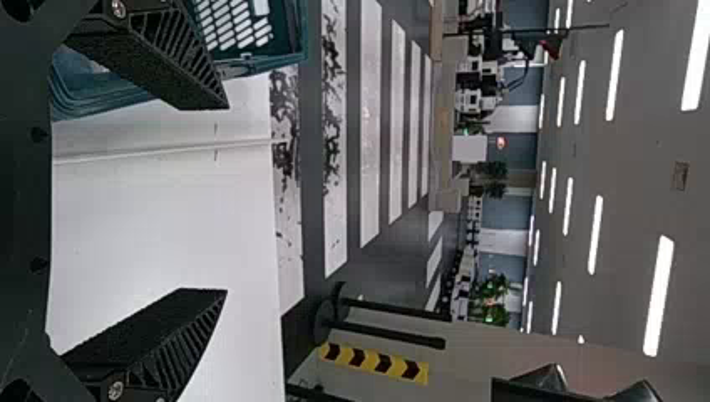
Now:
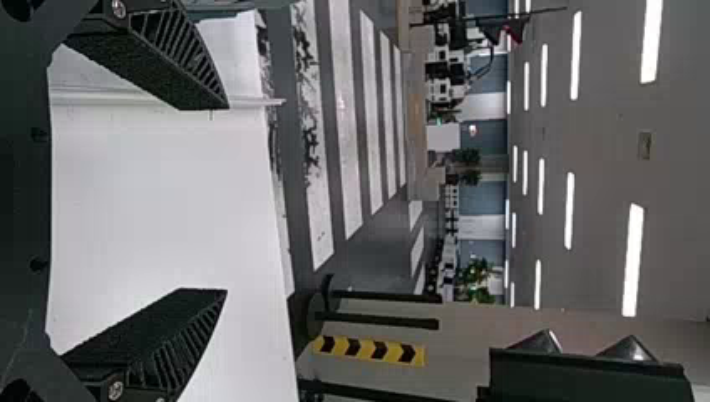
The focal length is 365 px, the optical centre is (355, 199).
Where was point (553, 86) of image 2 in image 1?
[588, 104]
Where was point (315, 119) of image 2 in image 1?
[338, 128]
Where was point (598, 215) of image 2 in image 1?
[625, 243]
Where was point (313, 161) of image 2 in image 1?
[333, 169]
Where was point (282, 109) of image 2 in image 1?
[305, 117]
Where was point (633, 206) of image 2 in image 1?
[663, 239]
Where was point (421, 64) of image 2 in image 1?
[452, 74]
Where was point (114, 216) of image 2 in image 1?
[111, 261]
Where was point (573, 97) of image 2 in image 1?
[608, 118]
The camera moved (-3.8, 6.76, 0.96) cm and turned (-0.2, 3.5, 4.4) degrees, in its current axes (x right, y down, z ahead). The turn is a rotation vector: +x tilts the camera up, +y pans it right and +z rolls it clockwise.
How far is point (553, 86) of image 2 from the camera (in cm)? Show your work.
Match in image 1: (588, 104)
Lens distortion: small
Without the rotation = (588, 104) rotated by (0.2, -3.5, -4.4) degrees = (550, 90)
Disparity in y = 90 − 86 = 4 px, too small to triangulate
Estimated depth ≈ 695.8 cm
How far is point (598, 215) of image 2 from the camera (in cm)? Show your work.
Match in image 1: (625, 243)
Lens distortion: small
Without the rotation = (625, 243) rotated by (0.2, -3.5, -4.4) degrees = (594, 221)
Disparity in y = 221 − 215 = 6 px, too small to triangulate
Estimated depth ≈ 460.6 cm
